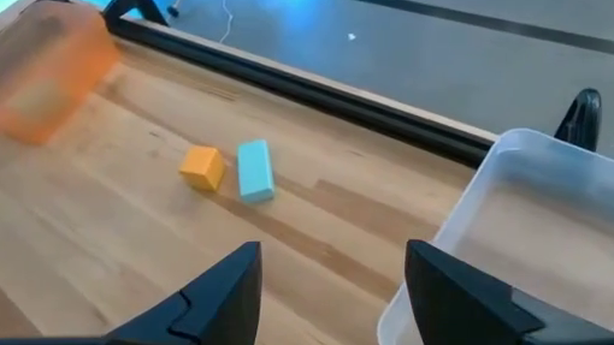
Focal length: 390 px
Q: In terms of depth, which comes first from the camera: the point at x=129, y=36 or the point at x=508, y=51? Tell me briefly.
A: the point at x=129, y=36
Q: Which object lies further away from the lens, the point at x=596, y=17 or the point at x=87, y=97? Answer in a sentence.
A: I'd go with the point at x=596, y=17.
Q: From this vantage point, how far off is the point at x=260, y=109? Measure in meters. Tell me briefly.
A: Roughly 0.435 metres from the viewpoint.
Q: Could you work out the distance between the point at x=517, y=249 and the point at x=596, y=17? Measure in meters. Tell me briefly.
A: Approximately 1.841 metres.
